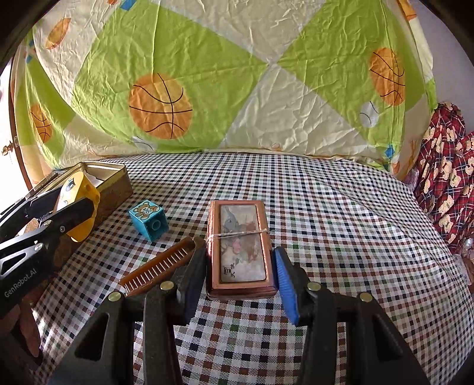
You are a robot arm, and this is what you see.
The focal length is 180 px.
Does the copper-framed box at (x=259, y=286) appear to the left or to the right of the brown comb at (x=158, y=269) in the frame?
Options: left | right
right
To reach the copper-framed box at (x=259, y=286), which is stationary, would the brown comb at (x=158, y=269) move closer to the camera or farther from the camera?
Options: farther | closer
closer
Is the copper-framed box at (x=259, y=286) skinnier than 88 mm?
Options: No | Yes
Yes
